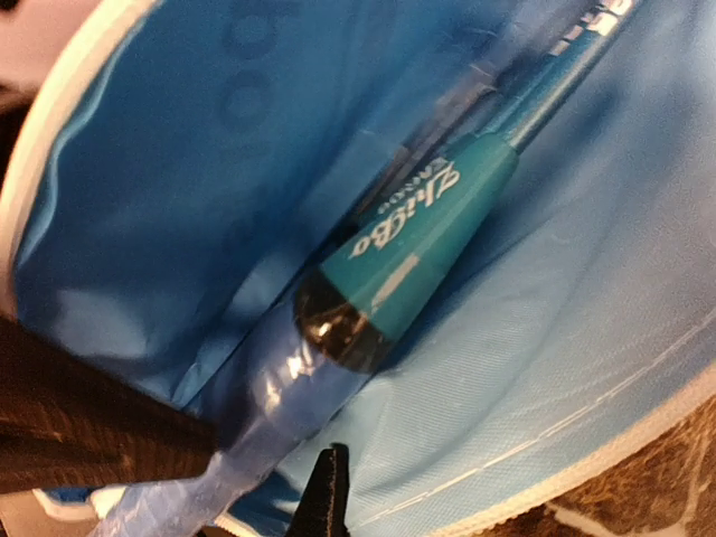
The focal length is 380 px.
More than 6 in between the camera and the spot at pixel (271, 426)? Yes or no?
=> No
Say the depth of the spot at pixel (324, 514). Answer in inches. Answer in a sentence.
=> The spot at pixel (324, 514) is at a depth of 2.5 in.
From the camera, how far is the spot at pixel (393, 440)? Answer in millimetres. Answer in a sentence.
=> The range from the camera to the spot at pixel (393, 440) is 133 mm.
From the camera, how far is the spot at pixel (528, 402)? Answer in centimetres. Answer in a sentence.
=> The distance from the camera to the spot at pixel (528, 402) is 11.5 cm.
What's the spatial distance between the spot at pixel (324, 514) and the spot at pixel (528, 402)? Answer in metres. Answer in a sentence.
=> Taking depth into account, the spot at pixel (324, 514) and the spot at pixel (528, 402) are 0.084 m apart.
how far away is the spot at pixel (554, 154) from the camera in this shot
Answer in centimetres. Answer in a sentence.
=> Seen from the camera, the spot at pixel (554, 154) lies at a depth of 12.4 cm.
